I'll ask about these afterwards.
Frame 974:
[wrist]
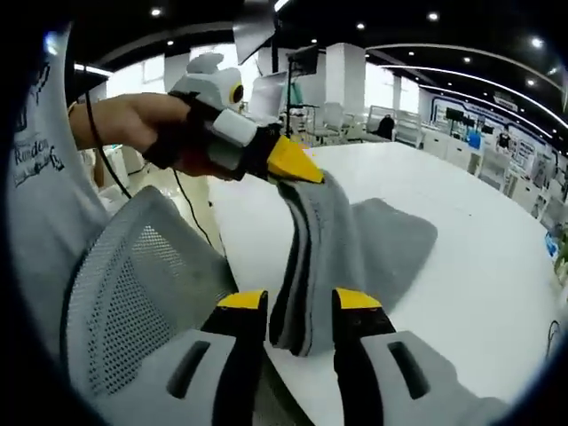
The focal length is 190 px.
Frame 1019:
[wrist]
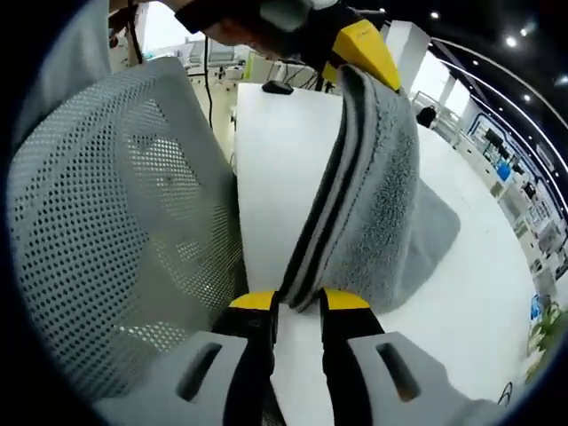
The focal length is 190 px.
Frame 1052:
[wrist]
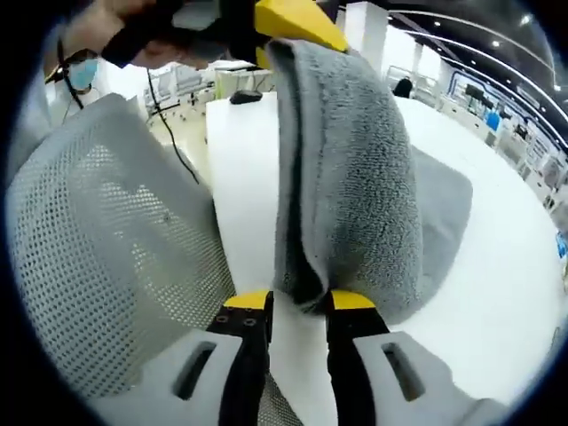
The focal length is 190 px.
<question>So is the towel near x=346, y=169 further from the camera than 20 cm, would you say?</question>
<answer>No.</answer>
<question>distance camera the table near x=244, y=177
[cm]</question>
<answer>23 cm.</answer>
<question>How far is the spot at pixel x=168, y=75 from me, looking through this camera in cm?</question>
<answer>237 cm.</answer>
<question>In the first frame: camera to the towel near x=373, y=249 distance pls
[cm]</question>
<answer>29 cm.</answer>
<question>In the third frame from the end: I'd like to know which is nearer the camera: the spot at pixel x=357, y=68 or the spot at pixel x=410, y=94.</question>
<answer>The spot at pixel x=357, y=68.</answer>
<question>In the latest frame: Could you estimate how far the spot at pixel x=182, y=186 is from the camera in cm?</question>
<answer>17 cm.</answer>
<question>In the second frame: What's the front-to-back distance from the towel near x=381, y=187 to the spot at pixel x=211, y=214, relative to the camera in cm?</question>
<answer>8 cm.</answer>
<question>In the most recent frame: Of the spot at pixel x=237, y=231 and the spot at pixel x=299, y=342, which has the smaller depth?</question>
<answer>The spot at pixel x=299, y=342.</answer>
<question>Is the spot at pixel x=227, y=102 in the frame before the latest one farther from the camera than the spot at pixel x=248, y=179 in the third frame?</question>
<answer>Yes.</answer>
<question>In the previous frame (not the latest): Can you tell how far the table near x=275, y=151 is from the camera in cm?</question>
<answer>28 cm.</answer>
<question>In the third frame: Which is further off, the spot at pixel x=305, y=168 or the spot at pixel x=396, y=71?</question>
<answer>The spot at pixel x=396, y=71.</answer>
